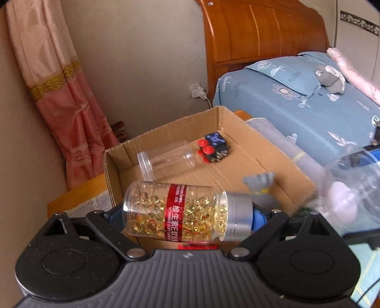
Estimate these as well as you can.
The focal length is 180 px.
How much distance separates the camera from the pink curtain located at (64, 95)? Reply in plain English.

The distance between the lens and the pink curtain located at (64, 95) is 478 millimeters.

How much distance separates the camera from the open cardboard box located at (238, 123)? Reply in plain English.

The distance between the lens and the open cardboard box located at (238, 123) is 319 millimeters.

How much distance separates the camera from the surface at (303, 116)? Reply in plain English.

The distance between the lens and the surface at (303, 116) is 602 millimeters.

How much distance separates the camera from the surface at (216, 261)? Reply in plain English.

The distance between the lens and the surface at (216, 261) is 55 millimeters.

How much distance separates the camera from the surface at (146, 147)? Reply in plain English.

The distance between the lens and the surface at (146, 147) is 324 millimeters.

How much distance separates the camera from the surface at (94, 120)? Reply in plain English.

The distance between the lens and the surface at (94, 120) is 668 millimeters.

